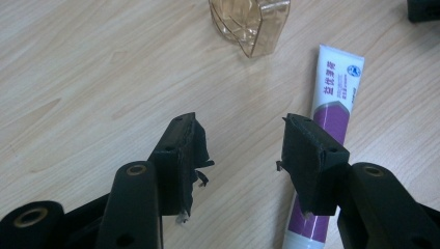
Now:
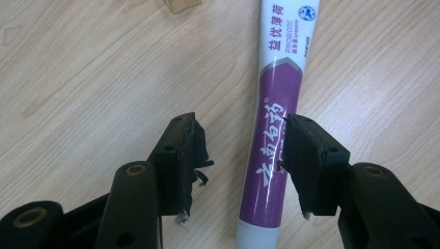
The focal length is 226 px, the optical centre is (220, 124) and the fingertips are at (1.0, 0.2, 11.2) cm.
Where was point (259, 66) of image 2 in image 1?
[314, 105]
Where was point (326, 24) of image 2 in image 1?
[367, 81]
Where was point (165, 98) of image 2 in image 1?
[230, 120]
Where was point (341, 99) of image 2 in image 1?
[379, 142]
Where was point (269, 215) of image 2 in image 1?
[317, 229]
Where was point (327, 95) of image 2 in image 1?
[367, 138]
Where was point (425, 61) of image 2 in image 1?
out of view
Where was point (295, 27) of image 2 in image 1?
[344, 79]
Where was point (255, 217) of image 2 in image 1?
[305, 228]
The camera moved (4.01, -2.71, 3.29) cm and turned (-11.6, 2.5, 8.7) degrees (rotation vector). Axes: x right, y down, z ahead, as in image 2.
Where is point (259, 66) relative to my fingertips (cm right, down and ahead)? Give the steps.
Match in image 1: (314, 105)
Lens distortion: small
Without the rotation = (314, 105) rotated by (11.6, -2.5, -8.7) degrees = (299, 44)
Parallax in x = 299 - 259 = 40 px
Pixels from centre = 299 - 220 = 79 px
Depth = (focal length · move right - pixels from centre · move ahead) / parallax = (226 · 4.01 - 79 · 3.29) / 40 = (906.26 - 259.91) / 40 = 646.35 / 40 = 16.2 cm
Right of the camera = (x - centre x) · depth / focal length = (259 - 220) · 16.2 / 226 = 2.8 cm
Down from the camera = (y - centre y) · depth / focal length = (66 - 124) · 16.2 / 226 = -4.2 cm
From the fingertips = (right, down, depth) - fingertips = (2.8, -4.2, 16.2) - (1.0, 0.2, 11.2) = (1.8, -4.4, 5.0) cm
Between the fingers? no
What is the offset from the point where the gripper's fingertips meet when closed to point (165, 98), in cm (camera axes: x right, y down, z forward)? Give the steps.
Match in image 1: (230, 120)
Lens distortion: small
Without the rotation = (230, 120) rotated by (11.6, -2.5, -8.7) degrees = (216, 73)
Parallax in x = 216 - 165 = 51 px
Pixels from centre = 216 - 220 = -4 px
Depth = (focal length · move right - pixels from centre · move ahead) / parallax = (226 · 4.01 - (-4) · 3.29) / 51 = (906.26 - (-13.16)) / 51 = 919.42 / 51 = 18.0 cm
Right of the camera = (x - centre x) · depth / focal length = (165 - 220) · 18.0 / 226 = -4.4 cm
Down from the camera = (y - centre y) · depth / focal length = (98 - 124) · 18.0 / 226 = -2.1 cm
From the fingertips = (right, down, depth) - fingertips = (-4.4, -2.1, 18.0) - (1.0, 0.2, 11.2) = (-5.4, -2.3, 6.8) cm
Between the fingers? no
